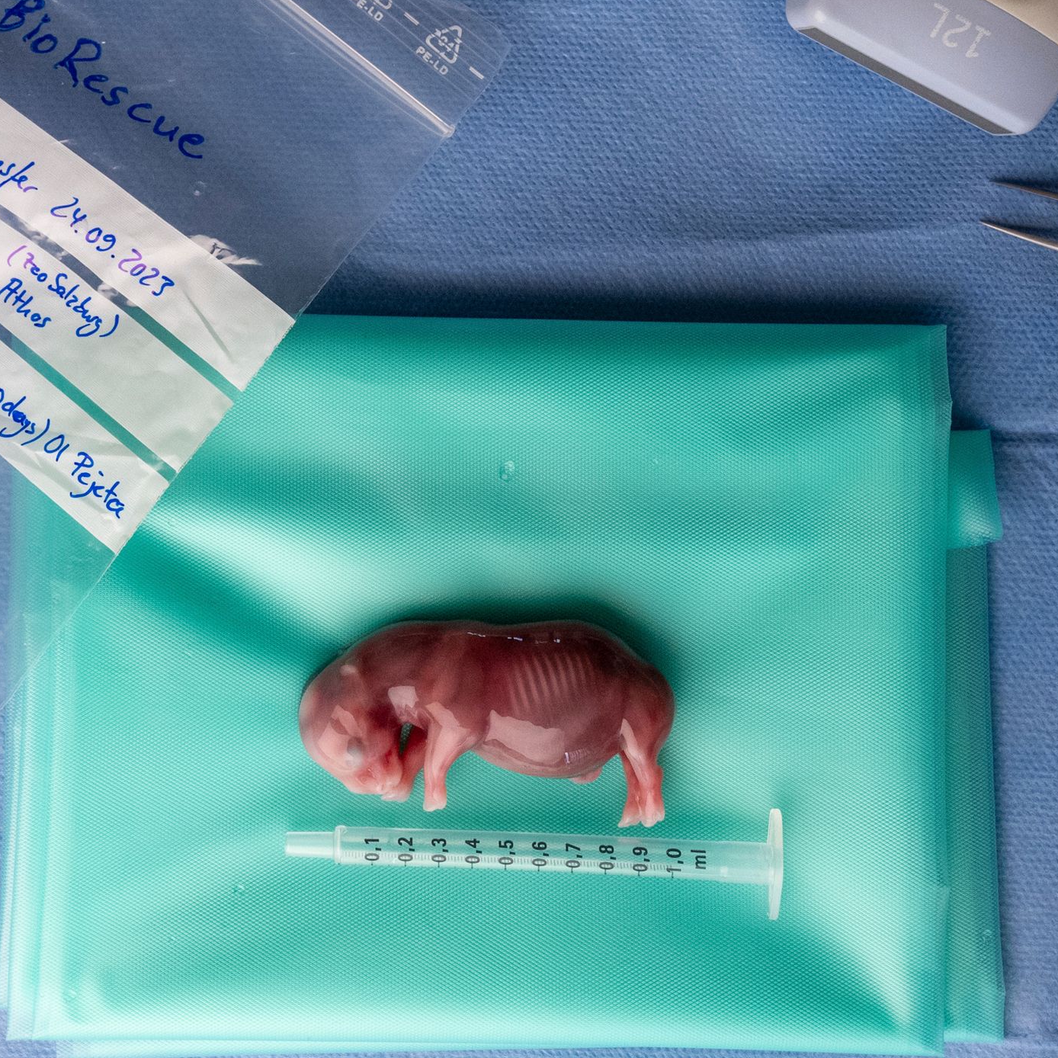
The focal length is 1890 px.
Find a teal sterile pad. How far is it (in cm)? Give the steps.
Location: (534, 520)
Endpoints: (8, 819), (982, 600)
Apparent size = √((982 − 8)² + (819 − 600)²) = 998 px
Physical size ≈ 16.7 cm
Distance = focal length × physical size ÷ apparent size = 1890 × 16.7 ÷ 998 = 31.6 cm
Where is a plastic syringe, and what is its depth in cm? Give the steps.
Location: (552, 854)
Endpoints: (283, 843), (774, 867)
Apparent size = √((774 − 283)² + (867 − 843)²) = 492 px
Physical size ≈ 8.1 cm
Distance = focal length × physical size ÷ apparent size = 1890 × 8.1 ÷ 492 = 31.1 cm
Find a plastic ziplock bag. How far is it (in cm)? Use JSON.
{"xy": [20, 251], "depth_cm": 32.2}
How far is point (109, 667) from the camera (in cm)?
31.6
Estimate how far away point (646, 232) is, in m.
0.327
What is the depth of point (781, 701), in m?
0.317
